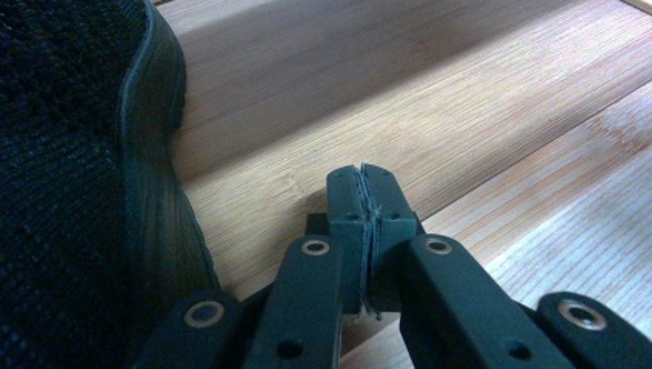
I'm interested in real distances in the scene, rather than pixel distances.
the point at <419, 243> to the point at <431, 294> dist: 1.4 cm.
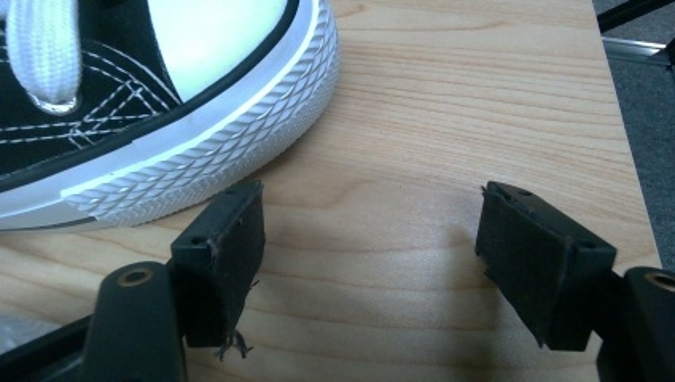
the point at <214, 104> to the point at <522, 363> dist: 10.3 cm.
